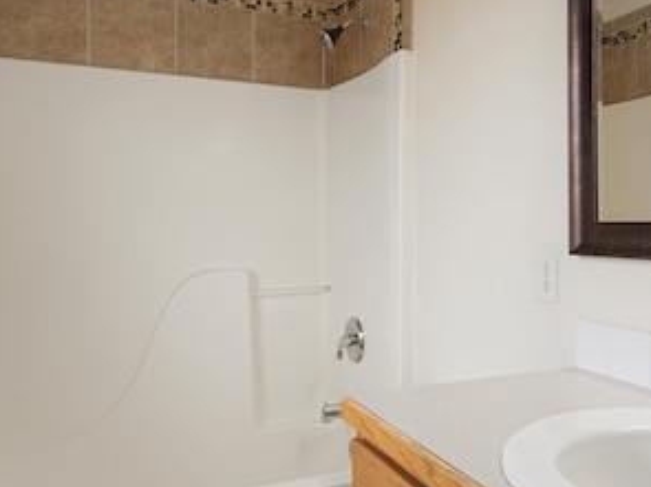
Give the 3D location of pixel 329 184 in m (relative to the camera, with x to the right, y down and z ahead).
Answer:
(0.03, -0.26, 2.81)

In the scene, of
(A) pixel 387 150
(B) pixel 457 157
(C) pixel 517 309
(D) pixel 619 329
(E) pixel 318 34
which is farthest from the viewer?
(E) pixel 318 34

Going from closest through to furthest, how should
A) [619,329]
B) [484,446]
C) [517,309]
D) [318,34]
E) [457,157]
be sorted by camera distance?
[484,446]
[619,329]
[517,309]
[457,157]
[318,34]

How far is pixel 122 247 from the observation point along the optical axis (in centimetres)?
257

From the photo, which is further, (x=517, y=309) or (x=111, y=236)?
(x=111, y=236)

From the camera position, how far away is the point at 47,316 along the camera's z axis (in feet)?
8.14

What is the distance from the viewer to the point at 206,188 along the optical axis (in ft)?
8.81

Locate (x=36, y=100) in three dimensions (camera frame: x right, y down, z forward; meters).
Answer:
(-1.04, -0.53, 2.46)

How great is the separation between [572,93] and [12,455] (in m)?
2.24

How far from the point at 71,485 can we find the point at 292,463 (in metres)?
0.79

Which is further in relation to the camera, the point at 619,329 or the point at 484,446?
the point at 619,329

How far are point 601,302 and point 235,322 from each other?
5.50ft

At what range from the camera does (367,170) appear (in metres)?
2.43

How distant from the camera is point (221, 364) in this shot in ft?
8.58

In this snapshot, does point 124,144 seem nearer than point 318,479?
No

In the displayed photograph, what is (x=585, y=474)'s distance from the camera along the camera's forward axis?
880 millimetres

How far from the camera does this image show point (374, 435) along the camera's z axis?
1017mm

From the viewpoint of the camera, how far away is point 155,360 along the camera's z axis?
255 cm

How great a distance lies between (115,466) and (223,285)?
2.50 ft

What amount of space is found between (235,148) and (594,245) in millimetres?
1775

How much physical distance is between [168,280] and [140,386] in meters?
0.42

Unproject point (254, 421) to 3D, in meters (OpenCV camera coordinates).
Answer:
(-0.27, 0.73, 2.65)

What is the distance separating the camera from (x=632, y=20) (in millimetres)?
1178
